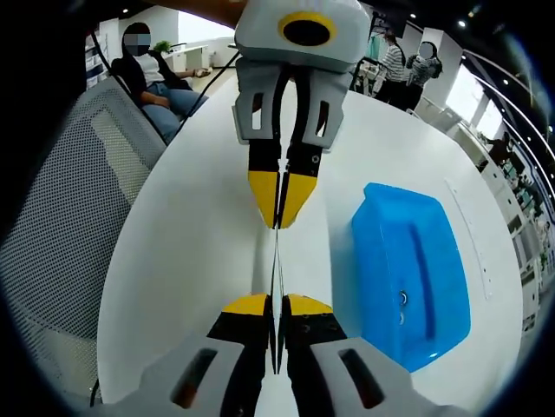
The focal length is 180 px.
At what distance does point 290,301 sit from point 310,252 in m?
0.075

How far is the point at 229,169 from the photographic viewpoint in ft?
0.717

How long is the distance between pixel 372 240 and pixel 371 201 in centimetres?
3.4

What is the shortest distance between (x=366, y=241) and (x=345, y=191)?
87mm

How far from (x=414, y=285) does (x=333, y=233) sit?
0.119 m

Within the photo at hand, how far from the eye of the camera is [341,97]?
106mm

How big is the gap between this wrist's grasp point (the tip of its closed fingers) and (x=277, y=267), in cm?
3.4

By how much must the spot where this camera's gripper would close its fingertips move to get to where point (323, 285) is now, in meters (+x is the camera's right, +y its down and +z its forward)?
(0.036, 0.003, 0.025)

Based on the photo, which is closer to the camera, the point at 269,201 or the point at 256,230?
the point at 269,201

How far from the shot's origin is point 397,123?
1.410 ft

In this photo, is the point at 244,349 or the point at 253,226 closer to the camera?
the point at 244,349

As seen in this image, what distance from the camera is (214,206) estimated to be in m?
0.185

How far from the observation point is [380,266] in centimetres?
12.3

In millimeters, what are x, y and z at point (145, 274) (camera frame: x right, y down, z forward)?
(-126, 59, 131)

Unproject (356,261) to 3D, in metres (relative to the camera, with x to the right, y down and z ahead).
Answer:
(0.077, 0.048, 0.165)

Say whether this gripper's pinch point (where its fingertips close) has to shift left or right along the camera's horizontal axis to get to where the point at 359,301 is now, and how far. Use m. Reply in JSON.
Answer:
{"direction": "right", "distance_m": 0.071}

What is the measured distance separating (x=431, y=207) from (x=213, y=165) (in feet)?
0.928

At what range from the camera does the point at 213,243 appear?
0.530ft

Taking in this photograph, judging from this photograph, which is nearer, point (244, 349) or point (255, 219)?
point (244, 349)

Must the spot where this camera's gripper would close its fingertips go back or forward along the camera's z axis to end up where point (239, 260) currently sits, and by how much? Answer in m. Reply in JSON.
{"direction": "forward", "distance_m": 0.031}

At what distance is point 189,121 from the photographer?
0.939 ft

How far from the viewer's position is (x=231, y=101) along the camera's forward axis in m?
0.348

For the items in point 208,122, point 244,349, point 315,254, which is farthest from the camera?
point 208,122

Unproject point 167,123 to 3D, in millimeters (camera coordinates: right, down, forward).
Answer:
(-584, -465, 754)

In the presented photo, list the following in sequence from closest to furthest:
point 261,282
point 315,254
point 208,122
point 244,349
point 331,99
point 244,349 → point 331,99 → point 261,282 → point 315,254 → point 208,122

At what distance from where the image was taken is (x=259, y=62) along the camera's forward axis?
3.64 inches

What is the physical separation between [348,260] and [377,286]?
4.8 centimetres
